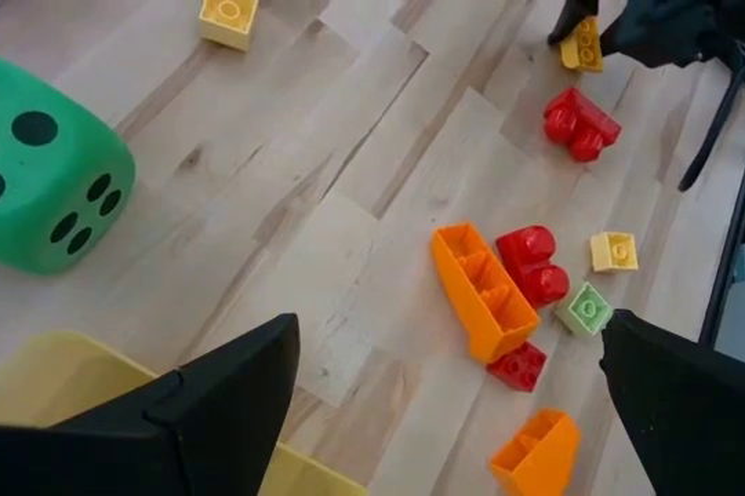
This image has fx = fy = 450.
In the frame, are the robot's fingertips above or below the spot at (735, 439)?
Above
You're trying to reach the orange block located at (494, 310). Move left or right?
right
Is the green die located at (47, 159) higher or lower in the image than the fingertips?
Higher
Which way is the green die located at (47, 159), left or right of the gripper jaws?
left
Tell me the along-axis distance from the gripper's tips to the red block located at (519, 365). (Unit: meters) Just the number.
0.180
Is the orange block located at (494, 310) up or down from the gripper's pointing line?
down
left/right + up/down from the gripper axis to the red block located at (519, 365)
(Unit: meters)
0.070 to the right; 0.133 down
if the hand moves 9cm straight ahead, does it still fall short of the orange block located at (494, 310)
Yes
